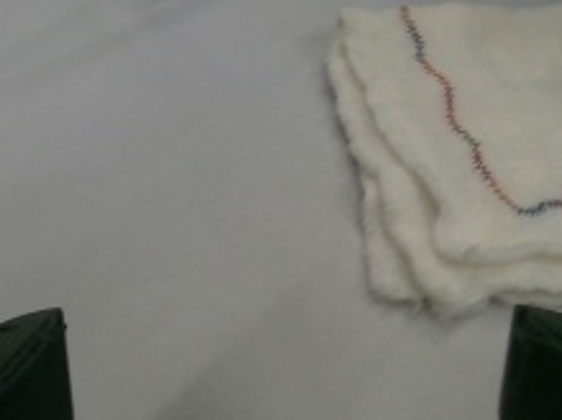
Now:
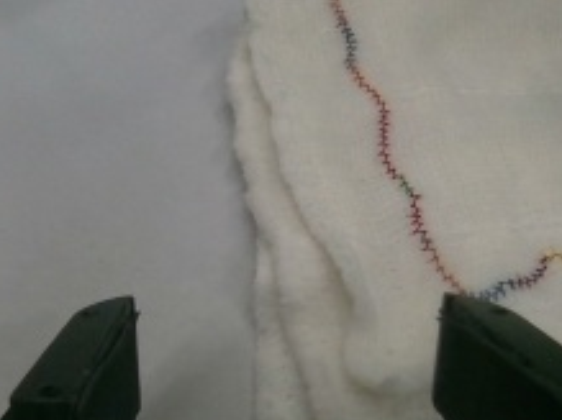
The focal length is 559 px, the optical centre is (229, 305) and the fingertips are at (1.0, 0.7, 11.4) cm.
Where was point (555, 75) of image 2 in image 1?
out of view
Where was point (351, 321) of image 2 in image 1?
[438, 219]
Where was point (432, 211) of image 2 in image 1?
[489, 153]
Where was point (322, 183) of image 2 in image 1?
[408, 133]
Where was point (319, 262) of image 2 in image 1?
[411, 183]
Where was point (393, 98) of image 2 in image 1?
[454, 80]
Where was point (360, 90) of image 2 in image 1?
[429, 75]
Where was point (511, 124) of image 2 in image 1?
[543, 99]
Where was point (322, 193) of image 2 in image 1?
[409, 140]
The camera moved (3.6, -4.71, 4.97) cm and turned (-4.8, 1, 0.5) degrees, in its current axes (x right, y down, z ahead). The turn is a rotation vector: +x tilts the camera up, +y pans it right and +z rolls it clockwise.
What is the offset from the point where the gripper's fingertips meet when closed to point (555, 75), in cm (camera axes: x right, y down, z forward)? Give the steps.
Same point in image 1: out of view, so can't triangulate
Estimated depth ≈ 17.3 cm
Right of the camera = (x − centre x) × depth / focal length = (555 − 229) × 17.3 / 559 = 10.1 cm
Down from the camera = (y − centre y) × depth / focal length = (75 − 305) × 17.3 / 559 = -7.1 cm
From the fingertips = (right, down, depth) − fingertips = (10.1, -7.1, 17.3) − (1.0, 0.7, 11.4) = (9.1, -7.8, 5.9) cm
Would closing now pinch that exact spot? no
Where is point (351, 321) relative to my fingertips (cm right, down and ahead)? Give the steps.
Same point in image 1: (438, 219)
Lens distortion: small
With the camera's turn undone = (438, 219) rotated by (4.8, -1, -0.5) degrees = (429, 169)
Parallax in y = 169 − 321 = -152 px
Pixels from centre = 169 − 305 = -136 px
Depth = (focal length × move down − pixels from centre × move ahead) / parallax = (559 × (-4.71) − (-136) × 4.97) / (-152) = (-2632.89 − (-675.92)) / (-152) = -1956.97 / (-152) = 12.9 cm
Right of the camera = (x − centre x) × depth / focal length = (351 − 229) × 12.9 / 559 = 2.8 cm
Down from the camera = (y − centre y) × depth / focal length = (321 − 305) × 12.9 / 559 = 0.4 cm
From the fingertips = (right, down, depth) − fingertips = (2.8, 0.4, 12.9) − (1.0, 0.7, 11.4) = (1.8, -0.3, 1.5) cm
Would closing now pinch that exact spot? maybe
